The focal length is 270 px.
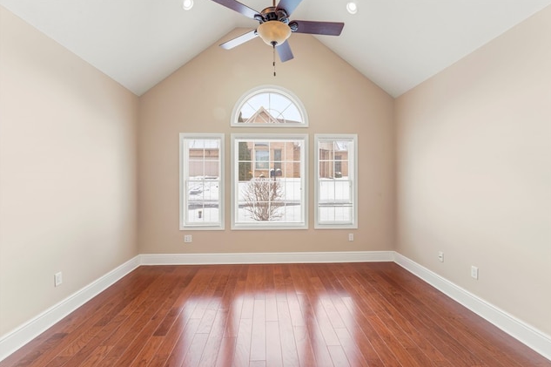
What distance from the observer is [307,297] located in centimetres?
320

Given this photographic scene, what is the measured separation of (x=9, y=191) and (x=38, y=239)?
53 cm

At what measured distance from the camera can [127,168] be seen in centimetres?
413

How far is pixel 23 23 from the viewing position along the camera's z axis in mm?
2331

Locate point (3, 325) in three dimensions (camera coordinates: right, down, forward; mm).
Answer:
(-2137, 1117, 2171)

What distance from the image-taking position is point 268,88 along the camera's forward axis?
4588mm

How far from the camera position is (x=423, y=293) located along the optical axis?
335cm

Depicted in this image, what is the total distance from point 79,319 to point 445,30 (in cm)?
483

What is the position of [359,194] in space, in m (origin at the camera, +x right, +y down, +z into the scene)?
(1.43, 0.19, 4.65)

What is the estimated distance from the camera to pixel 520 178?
7.89 ft

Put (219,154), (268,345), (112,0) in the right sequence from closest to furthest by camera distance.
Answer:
(268,345)
(112,0)
(219,154)

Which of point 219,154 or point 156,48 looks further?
point 219,154

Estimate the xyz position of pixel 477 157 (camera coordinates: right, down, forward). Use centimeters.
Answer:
(214, -28, 290)

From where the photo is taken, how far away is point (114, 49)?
3245 mm

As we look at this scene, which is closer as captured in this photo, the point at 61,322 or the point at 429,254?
the point at 61,322

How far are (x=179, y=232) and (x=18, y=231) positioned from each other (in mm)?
2310

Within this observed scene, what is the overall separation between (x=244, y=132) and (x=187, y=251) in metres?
2.16

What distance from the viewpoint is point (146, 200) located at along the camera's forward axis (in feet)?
14.7

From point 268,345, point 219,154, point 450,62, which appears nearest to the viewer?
point 268,345

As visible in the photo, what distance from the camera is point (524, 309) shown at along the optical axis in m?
2.37

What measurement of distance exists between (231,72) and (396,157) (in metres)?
3.11

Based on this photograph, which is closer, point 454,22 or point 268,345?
point 268,345

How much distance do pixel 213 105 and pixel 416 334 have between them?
404 centimetres
